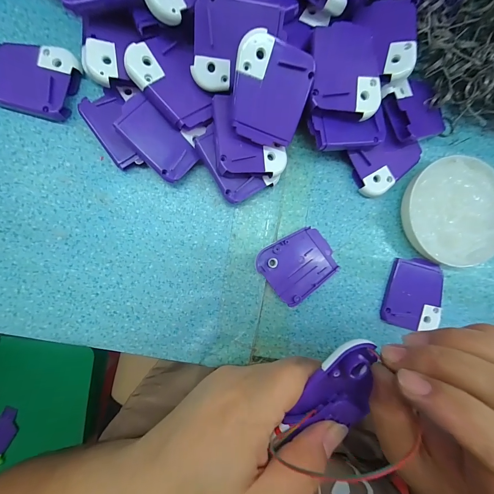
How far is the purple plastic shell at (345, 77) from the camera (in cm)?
19.3
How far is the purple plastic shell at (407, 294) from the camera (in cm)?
23.3
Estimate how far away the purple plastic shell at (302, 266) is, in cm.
22.4
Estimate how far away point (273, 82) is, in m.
0.177
